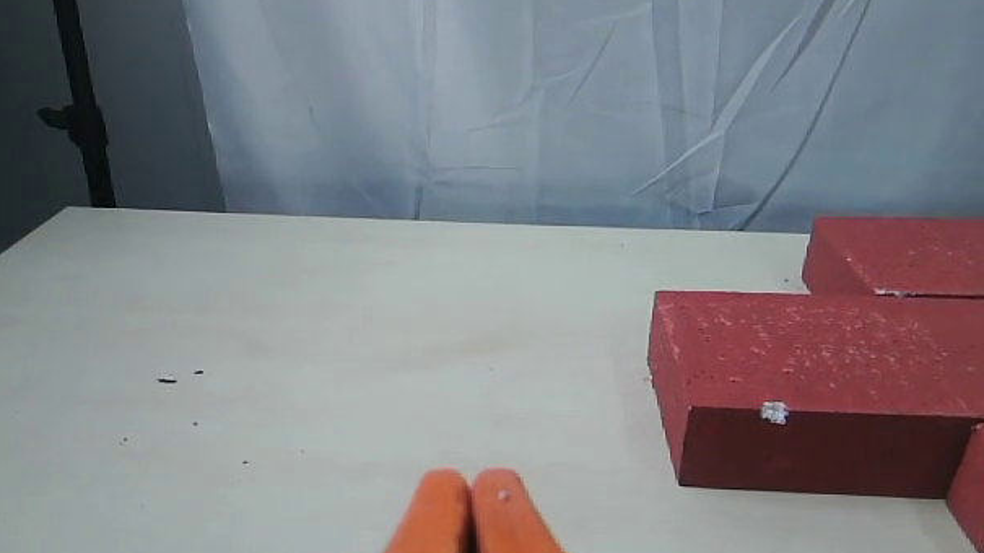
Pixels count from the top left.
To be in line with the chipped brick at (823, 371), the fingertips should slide 7.0 inches right.
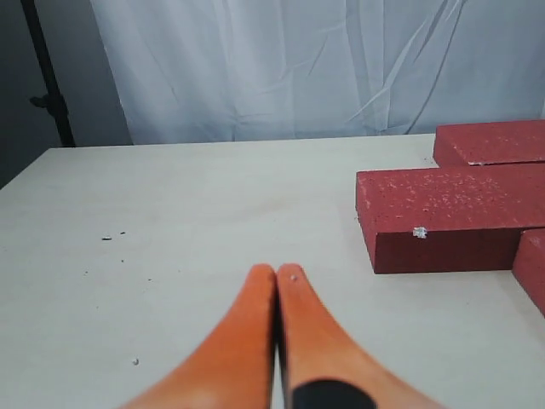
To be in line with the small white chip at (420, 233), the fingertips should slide 5.3 inches right.
